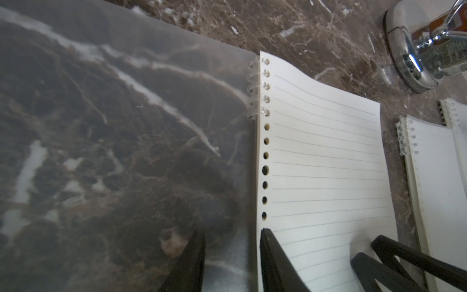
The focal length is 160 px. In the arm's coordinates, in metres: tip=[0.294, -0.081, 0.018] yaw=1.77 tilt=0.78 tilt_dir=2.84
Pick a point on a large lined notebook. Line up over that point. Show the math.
Large lined notebook: at (326, 209)
Where the gripper would land: (224, 232)
Error right in the picture: about 0.093 m
Error up in the picture: about 0.008 m
Picture right, in the arm's axes = (cos(yaw), sin(yaw)) = (cos(1.77), sin(1.77)) = (-0.198, 0.980)
Picture up, in the arm's axes = (-sin(yaw), cos(yaw)) = (-0.980, -0.198)
Move = error right * picture right + error up * picture up = 0.093 * (-0.198, 0.980) + 0.008 * (-0.980, -0.198) = (-0.026, 0.090) m
Target = tip + move = (0.294, -0.081) + (-0.026, 0.090) = (0.268, 0.009) m
Length of the move = sqrt((-0.026)^2 + 0.090^2) = 0.094 m
Lined up before moving (within 0.02 m)? 0.094 >= 0.02, so no
